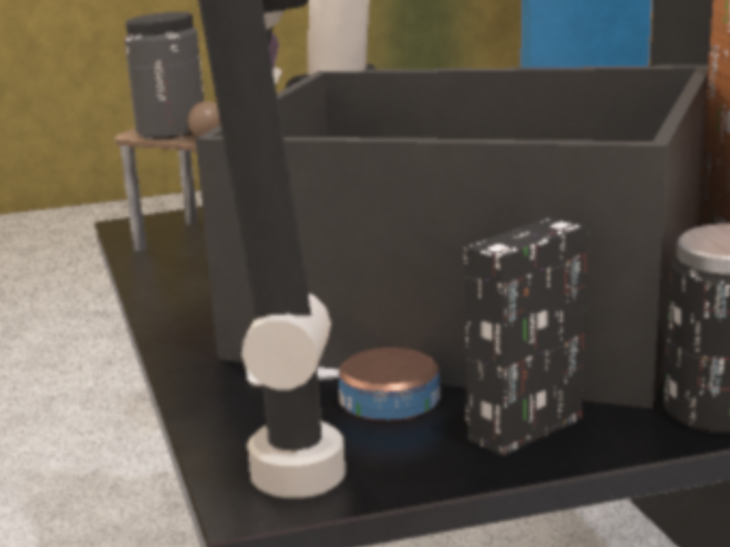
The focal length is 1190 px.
What's the distance to the can at (389, 385) from the camera position? (Unit: cm) Answer: 100.5 centimetres.
Depth estimate for the surface at (312, 322), please. (Unit: cm) Answer: 87.5 centimetres.
Which is closer to the camera if you compare the surface at (342, 320) and the surface at (258, 320)? Answer: The surface at (258, 320).
Camera-to-surface at (535, 320) range? (Unit: cm) Answer: 94.1 centimetres.
please estimate depth for the surface at (462, 370)
(Unit: cm) Answer: 107.1 centimetres.
